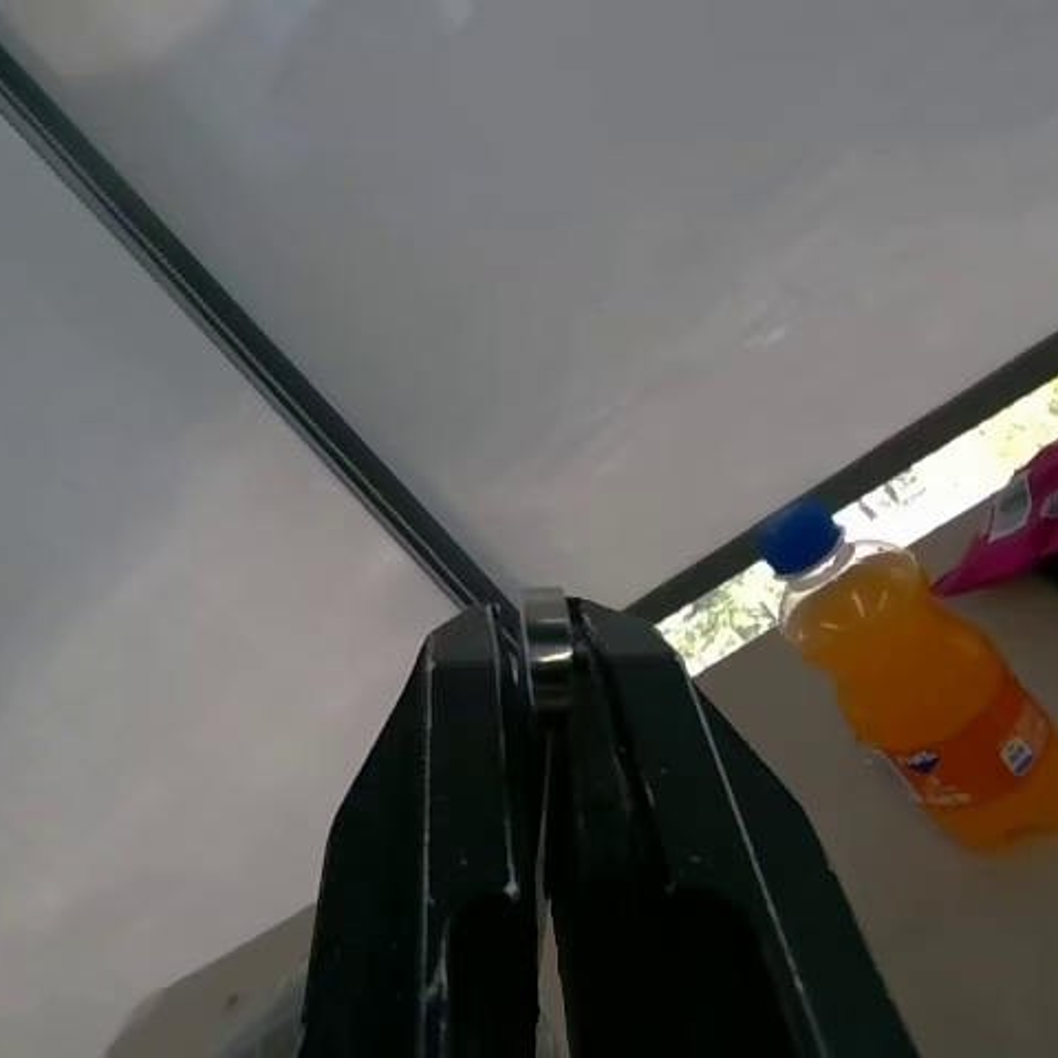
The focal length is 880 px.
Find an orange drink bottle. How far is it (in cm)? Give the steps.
Location: (922, 706)
Endpoints: (772, 525), (1054, 831)
Span in pixels = √((1054 - 772)² + (831 - 525)²) = 416 px
Real span ≈ 15.6 cm
Distance from the camera = focal length × real span / span in pixels = 880 × 15.6 / 416 = 33.0 cm
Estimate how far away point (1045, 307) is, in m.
0.60
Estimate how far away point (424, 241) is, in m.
0.69
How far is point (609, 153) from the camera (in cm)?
62.2
